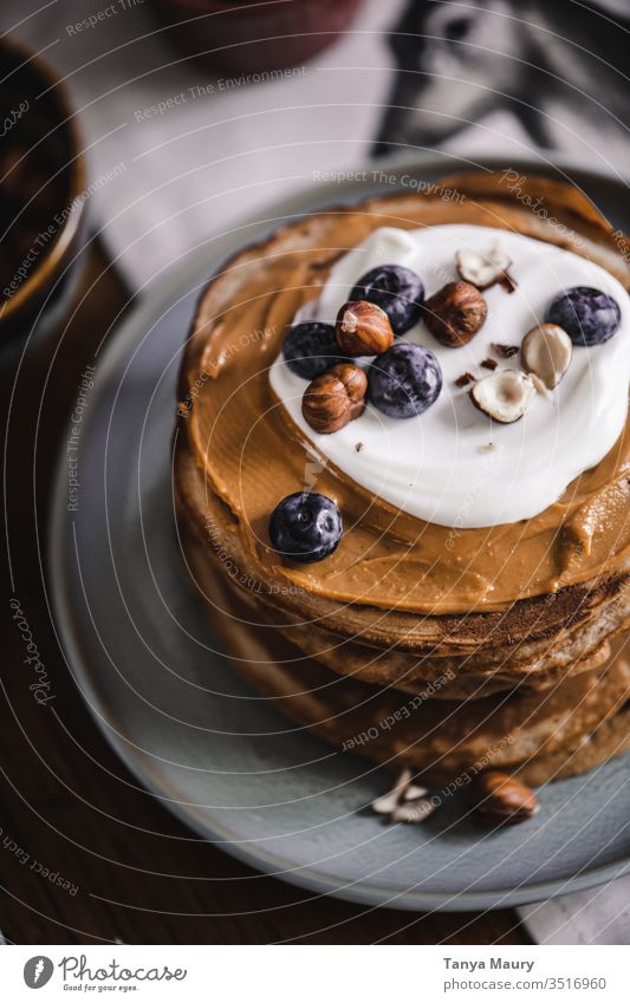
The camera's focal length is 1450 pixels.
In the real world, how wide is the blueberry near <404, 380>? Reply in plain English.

1.6 cm or so.

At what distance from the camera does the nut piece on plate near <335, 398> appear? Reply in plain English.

29.0 cm or so.

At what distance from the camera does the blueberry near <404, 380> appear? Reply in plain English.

Looks like 29.0 cm.

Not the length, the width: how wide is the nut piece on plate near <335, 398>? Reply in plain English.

Probably around 1.2 cm.

